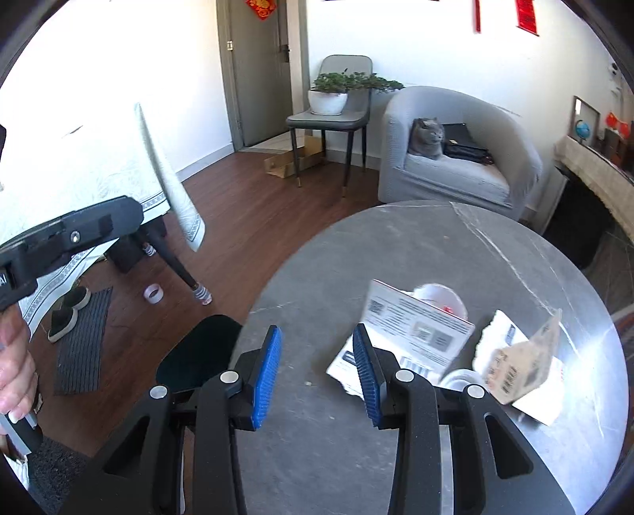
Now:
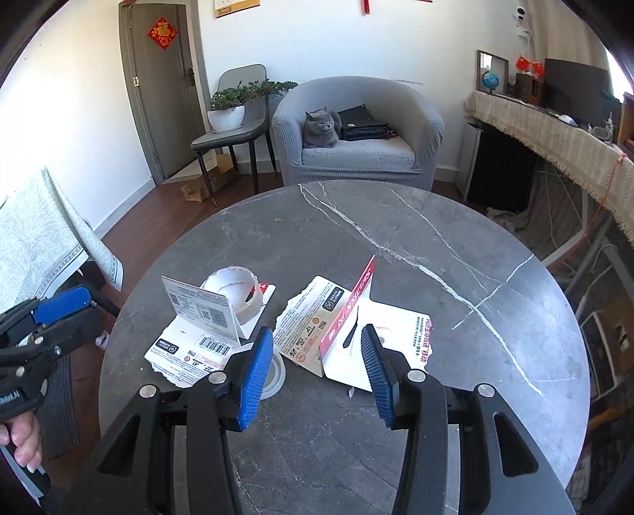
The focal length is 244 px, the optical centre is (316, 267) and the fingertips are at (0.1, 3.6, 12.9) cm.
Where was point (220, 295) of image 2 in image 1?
[462, 321]
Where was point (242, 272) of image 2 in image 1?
[445, 292]
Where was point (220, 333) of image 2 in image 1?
[426, 355]
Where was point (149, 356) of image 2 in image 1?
[335, 373]
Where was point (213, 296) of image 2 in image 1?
[452, 321]
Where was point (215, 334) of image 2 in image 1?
[417, 354]
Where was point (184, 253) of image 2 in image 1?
[344, 245]
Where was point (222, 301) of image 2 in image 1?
[462, 328]
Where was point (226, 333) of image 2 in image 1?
[435, 356]
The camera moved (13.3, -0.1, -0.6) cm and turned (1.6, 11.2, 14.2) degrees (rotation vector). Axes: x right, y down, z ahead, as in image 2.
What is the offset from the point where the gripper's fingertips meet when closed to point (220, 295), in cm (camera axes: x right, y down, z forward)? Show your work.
In image 1: (462, 321)
Lens distortion: too large to triangulate
Depth ≈ 14.6 cm
Right of the camera ≈ -6.1 cm
Down from the camera ≈ 1.8 cm
From the fingertips = (right, down, depth) - fingertips = (-6.1, 1.8, 14.6) - (0.1, 3.6, 12.9) = (-6.2, -1.8, 1.7) cm
Between the fingers? no
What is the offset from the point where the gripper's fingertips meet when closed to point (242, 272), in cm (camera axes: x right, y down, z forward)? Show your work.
In image 1: (445, 292)
Lens distortion: too large to triangulate
Depth ≈ 19.6 cm
Right of the camera ≈ -6.1 cm
Down from the camera ≈ 0.5 cm
From the fingertips = (right, down, depth) - fingertips = (-6.1, 0.5, 19.6) - (0.1, 3.6, 12.9) = (-6.2, -3.1, 6.7) cm
Between the fingers? no
